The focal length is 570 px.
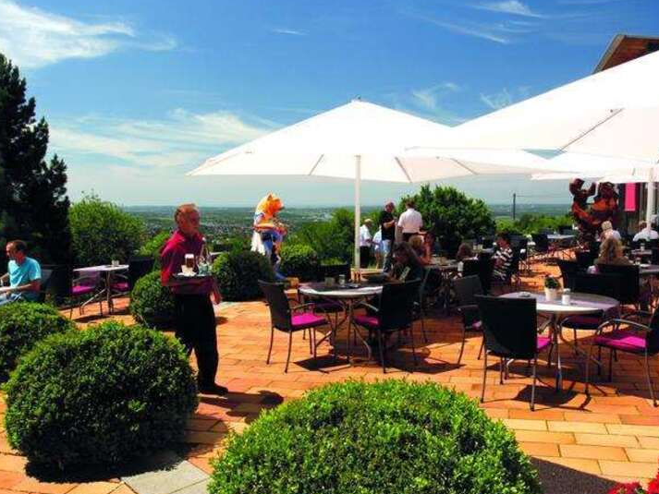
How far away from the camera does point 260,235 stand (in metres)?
9.58

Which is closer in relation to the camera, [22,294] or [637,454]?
[637,454]

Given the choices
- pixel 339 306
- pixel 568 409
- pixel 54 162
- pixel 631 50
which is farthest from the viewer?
pixel 631 50

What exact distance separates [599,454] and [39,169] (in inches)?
392

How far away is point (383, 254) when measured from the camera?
11.6 m

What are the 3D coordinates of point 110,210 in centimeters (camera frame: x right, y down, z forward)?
(-445, -73, 1203)

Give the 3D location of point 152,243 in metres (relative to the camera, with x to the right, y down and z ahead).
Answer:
(-3.49, -0.07, 11.66)

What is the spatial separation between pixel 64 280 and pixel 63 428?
17.2 ft

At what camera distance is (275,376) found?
4896 mm

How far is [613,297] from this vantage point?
526 centimetres

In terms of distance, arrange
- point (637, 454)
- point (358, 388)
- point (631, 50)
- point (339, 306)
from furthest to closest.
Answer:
point (631, 50) → point (339, 306) → point (637, 454) → point (358, 388)

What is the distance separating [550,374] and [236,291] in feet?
16.9

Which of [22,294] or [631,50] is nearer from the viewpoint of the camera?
[22,294]

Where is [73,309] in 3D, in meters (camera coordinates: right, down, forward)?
(-3.79, 0.94, 8.80)

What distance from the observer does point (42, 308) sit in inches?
194

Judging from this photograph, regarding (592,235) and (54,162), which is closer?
(54,162)

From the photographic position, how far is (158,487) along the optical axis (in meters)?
2.87

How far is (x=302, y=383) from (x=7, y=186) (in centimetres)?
764

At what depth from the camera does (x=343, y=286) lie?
5.55m

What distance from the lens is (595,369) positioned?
187 inches

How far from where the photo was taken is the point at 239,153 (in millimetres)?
5840

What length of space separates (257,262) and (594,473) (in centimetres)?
651

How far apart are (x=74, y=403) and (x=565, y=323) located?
3.84m
